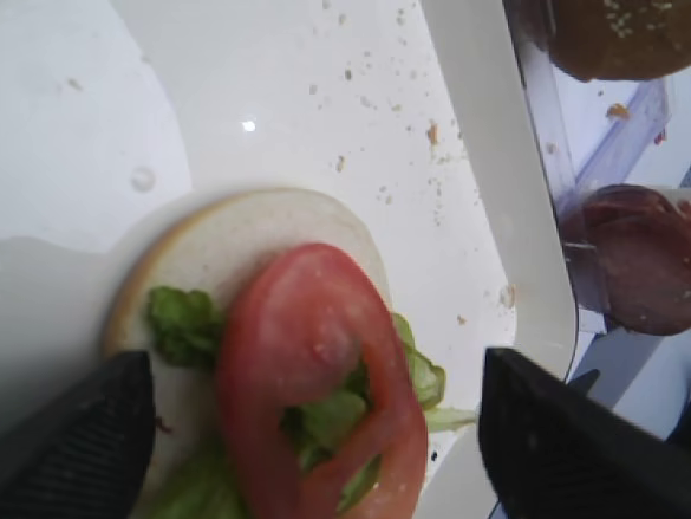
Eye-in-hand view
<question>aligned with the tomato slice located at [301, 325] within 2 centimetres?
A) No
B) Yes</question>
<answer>B</answer>
